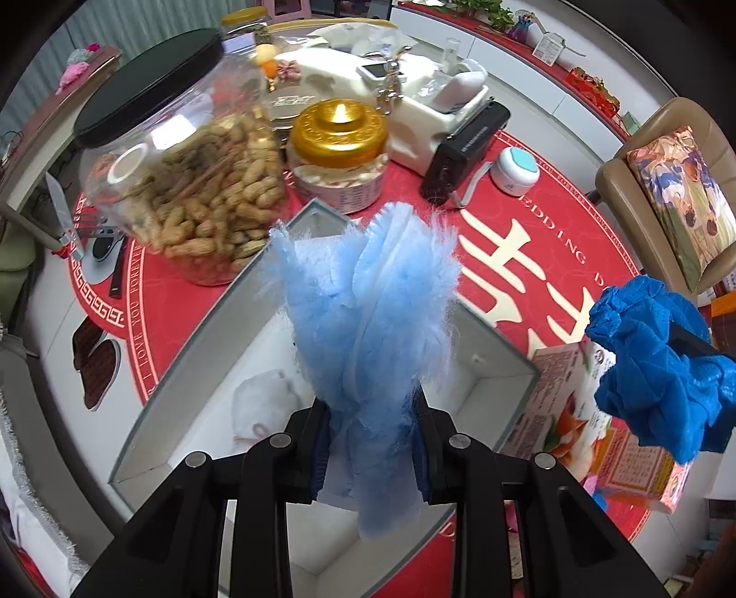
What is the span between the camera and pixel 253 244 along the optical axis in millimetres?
245

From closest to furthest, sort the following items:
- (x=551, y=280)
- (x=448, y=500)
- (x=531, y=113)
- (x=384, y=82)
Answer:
(x=448, y=500) → (x=384, y=82) → (x=551, y=280) → (x=531, y=113)

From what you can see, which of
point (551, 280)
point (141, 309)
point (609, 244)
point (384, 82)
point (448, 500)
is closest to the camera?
point (448, 500)

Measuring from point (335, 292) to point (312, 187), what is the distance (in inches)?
8.18

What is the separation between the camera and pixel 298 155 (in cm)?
22.3

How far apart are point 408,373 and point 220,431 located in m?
0.232

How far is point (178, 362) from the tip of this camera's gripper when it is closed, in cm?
12.9

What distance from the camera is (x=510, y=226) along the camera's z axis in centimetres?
31.9

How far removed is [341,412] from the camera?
94mm

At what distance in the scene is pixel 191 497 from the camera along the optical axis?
49 millimetres

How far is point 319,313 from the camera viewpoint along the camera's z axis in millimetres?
86

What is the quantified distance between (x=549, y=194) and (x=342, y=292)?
1.394 ft

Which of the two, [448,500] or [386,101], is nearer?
[448,500]

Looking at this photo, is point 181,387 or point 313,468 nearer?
point 313,468

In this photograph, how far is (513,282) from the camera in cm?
29.9

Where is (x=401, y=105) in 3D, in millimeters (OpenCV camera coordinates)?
(31, -212, 230)

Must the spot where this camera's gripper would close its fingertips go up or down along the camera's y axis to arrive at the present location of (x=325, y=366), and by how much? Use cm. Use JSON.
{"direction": "up", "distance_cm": 1.8}

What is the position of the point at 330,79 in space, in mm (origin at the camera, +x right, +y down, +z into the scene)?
(-46, -267, 239)

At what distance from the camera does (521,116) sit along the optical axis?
1030 millimetres

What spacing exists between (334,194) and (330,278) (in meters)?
0.202

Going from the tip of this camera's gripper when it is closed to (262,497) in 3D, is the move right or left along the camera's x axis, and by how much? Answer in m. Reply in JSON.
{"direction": "left", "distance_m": 0.025}

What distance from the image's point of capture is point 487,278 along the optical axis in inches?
11.68

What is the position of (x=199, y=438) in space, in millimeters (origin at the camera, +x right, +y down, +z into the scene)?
(-170, 123, 225)

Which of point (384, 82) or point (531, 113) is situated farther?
point (531, 113)

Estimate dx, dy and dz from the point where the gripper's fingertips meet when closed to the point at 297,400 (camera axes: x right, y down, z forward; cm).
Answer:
(-6.6, 4.3, 11.4)

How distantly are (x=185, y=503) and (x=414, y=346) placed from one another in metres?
0.079

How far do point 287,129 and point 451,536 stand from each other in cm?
46.7
